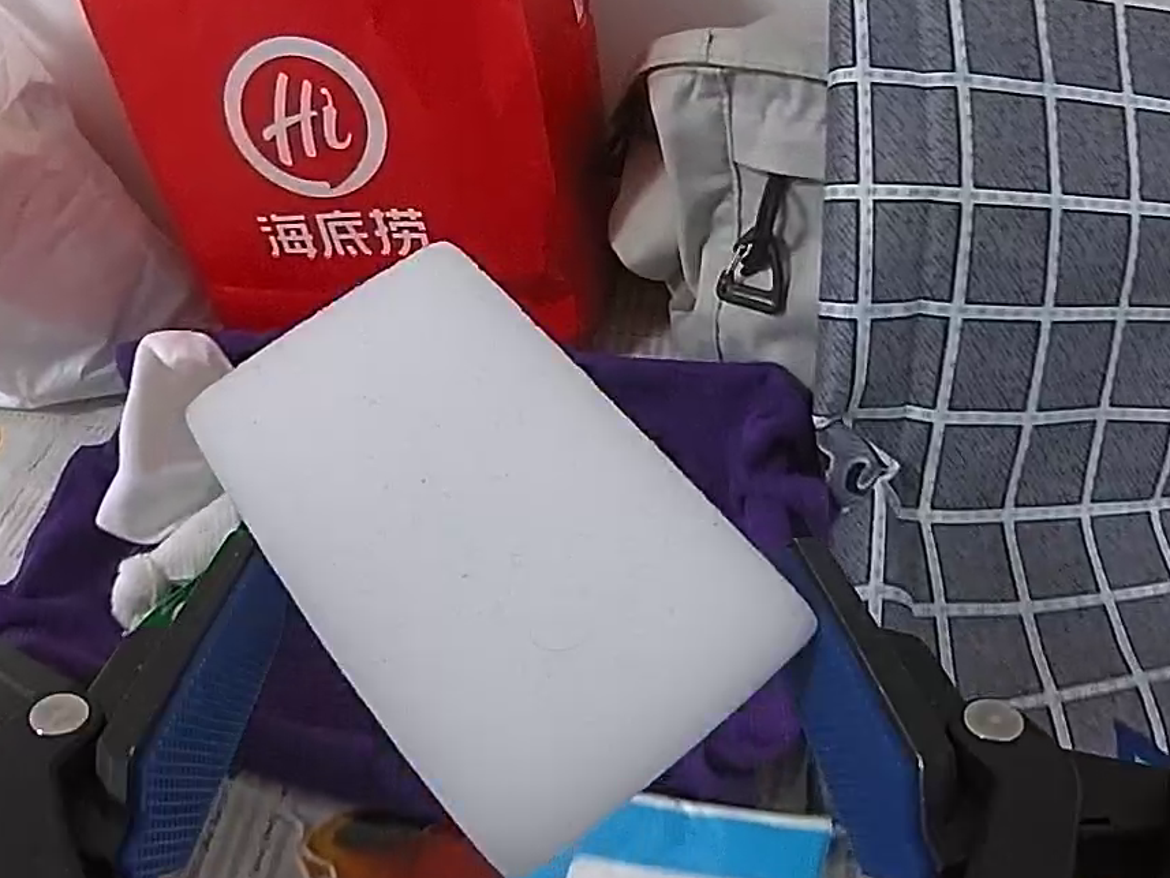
Suppose we store range-from-camera for the grey pouch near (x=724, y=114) and the white foam block near (x=542, y=612). Which gets the minimum of the two ranges, the grey pouch or the white foam block near (x=542, y=612)?

the white foam block

Would a gripper moving from the white foam block near (x=542, y=612) to the grey pouch need to go rightward in the frame?

yes

If the arms must not cross, with one working from the image's left and the other from its right, which object goes to the right arm, the grey pouch or the white foam block near (x=542, y=612)?

the grey pouch

